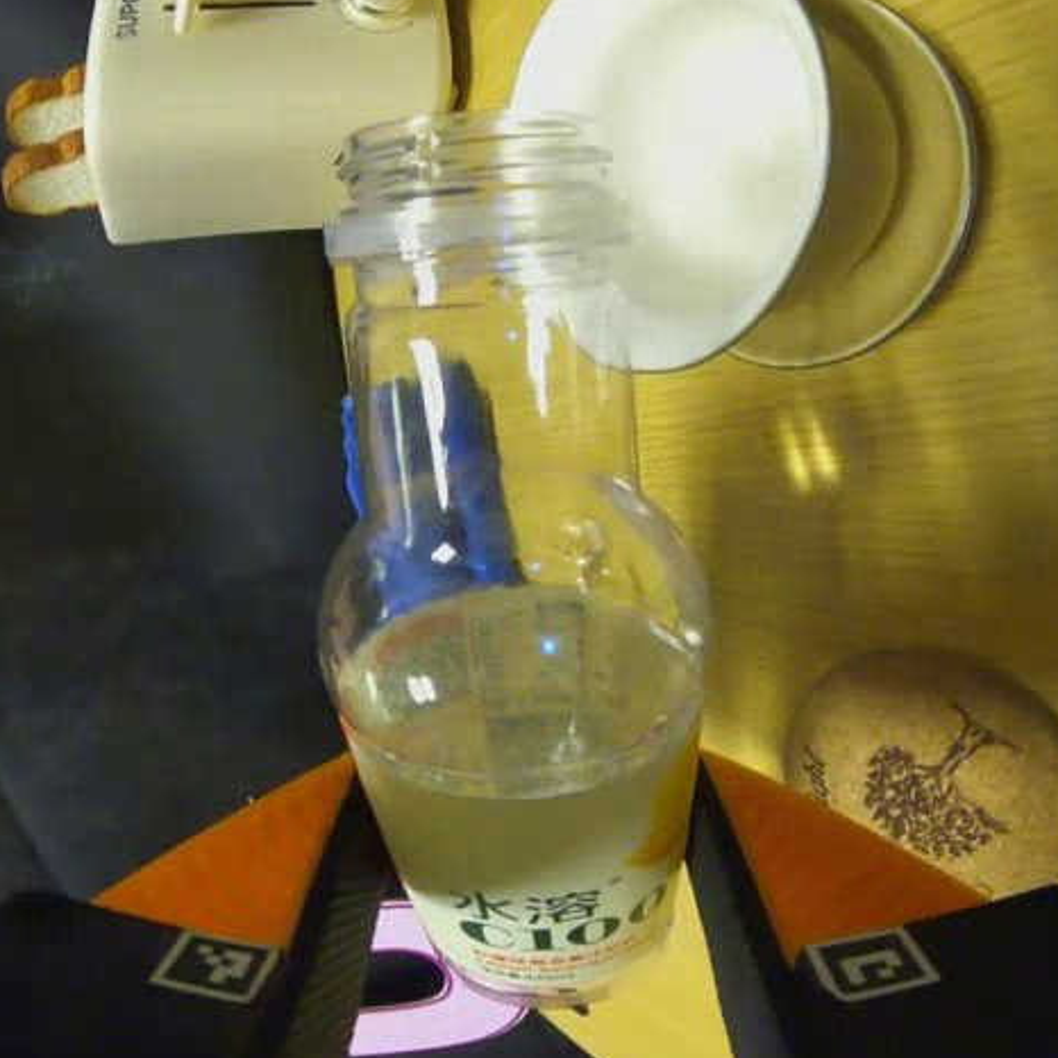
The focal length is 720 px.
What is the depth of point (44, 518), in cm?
37.6
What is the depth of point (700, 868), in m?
0.105
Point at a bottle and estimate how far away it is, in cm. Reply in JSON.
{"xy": [514, 609], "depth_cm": 8.7}
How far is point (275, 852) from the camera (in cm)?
9.1
